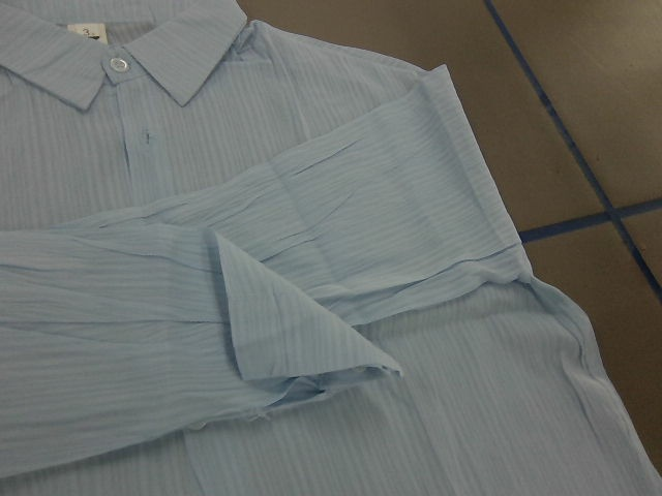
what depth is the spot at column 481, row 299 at 13.6 inches
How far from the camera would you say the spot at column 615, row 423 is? 13.2 inches
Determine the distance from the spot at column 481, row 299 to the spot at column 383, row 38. 10.2 inches
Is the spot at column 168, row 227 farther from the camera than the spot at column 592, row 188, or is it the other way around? the spot at column 592, row 188
